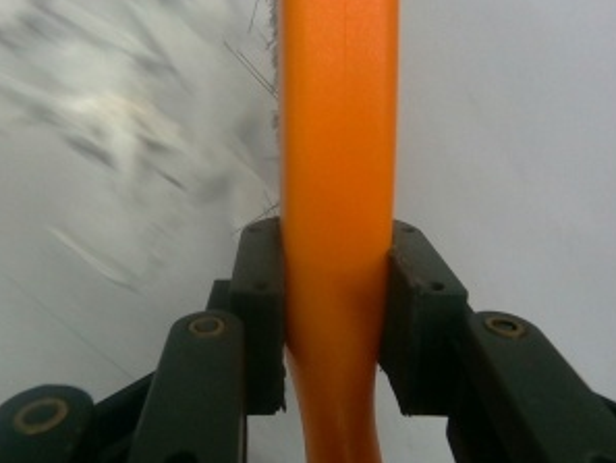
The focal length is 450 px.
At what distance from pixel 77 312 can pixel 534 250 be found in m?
0.186

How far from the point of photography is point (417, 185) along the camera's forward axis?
18.7cm

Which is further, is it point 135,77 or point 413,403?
point 135,77

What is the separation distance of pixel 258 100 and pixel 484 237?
10.9 cm

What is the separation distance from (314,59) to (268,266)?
0.039m

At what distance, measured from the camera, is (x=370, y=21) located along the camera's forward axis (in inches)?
3.15

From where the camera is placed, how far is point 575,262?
0.606ft

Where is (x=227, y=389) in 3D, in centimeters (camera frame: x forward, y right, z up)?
(5.7, -1.0, -2.0)

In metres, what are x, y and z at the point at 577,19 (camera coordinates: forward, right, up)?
(0.197, 0.115, 0.091)

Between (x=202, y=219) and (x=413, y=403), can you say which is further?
(x=202, y=219)

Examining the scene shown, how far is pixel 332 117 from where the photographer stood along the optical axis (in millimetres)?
83

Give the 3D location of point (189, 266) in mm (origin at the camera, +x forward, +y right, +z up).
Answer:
(181, -48, -14)

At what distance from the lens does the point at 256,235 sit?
3.96 inches

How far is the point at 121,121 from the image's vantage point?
186 millimetres

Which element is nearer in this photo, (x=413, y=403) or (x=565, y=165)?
(x=413, y=403)

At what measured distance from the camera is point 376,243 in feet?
0.289

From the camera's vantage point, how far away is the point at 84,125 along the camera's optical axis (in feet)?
0.610

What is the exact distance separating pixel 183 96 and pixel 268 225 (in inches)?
4.15

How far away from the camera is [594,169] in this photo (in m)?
0.189

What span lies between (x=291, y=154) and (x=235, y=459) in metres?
0.055

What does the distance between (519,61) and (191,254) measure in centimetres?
15.9
